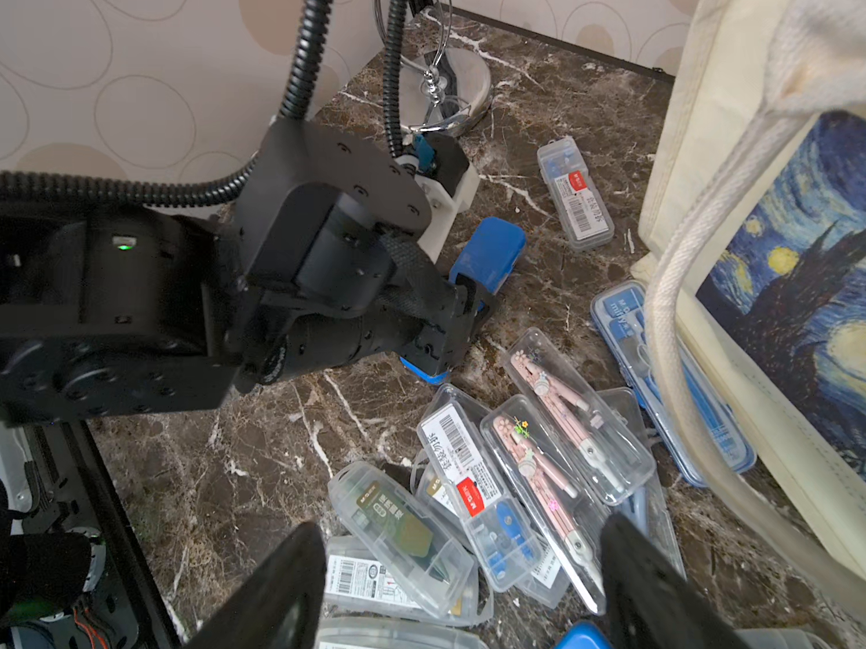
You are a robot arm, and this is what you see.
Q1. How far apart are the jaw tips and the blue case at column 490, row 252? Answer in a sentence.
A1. Distance from the claw tips to the blue case at column 490, row 252 is estimated at 0.288 m.

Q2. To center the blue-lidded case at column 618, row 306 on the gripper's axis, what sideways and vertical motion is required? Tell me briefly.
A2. Go 0.134 m to the right and 0.054 m down.

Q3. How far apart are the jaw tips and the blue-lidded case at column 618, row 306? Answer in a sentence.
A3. Distance from the claw tips to the blue-lidded case at column 618, row 306 is estimated at 0.282 m.

